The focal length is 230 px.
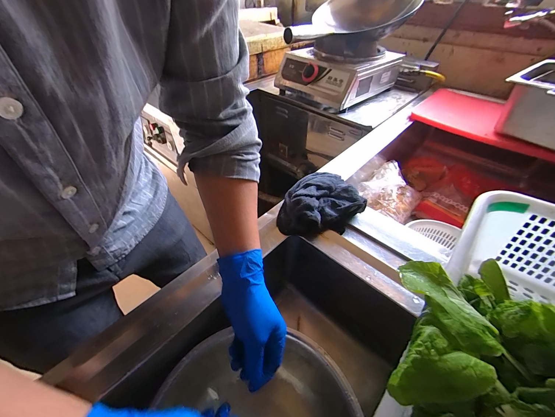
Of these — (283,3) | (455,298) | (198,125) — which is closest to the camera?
(455,298)

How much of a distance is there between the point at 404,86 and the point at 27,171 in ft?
3.771

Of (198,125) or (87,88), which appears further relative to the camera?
(198,125)

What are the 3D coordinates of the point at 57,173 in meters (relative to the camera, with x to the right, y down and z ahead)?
(-0.161, -0.025, 0.171)

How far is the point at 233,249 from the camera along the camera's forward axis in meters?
0.302

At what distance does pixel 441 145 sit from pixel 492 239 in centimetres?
91.2

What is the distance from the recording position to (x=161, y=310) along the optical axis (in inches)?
12.93

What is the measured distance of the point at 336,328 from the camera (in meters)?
0.485

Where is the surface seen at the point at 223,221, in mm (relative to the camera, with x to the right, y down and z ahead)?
(-72, 18, 310)

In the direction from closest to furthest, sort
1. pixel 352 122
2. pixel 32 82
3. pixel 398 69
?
1. pixel 32 82
2. pixel 352 122
3. pixel 398 69

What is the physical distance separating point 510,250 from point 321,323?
13.59 inches

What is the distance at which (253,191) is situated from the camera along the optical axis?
1.058 ft

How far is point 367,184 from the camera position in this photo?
655 mm

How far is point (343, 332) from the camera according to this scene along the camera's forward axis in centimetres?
47.9

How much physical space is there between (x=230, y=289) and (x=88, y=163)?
0.666 ft

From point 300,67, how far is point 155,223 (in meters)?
0.690

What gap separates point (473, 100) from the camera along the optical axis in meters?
0.970

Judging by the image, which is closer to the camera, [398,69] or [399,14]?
[399,14]

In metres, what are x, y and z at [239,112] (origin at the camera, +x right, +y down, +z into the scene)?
(-0.048, -0.120, 0.291)

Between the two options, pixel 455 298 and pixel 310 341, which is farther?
pixel 310 341

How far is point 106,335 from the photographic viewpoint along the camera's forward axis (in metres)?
0.298

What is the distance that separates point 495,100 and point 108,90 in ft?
4.062

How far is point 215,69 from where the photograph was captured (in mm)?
238
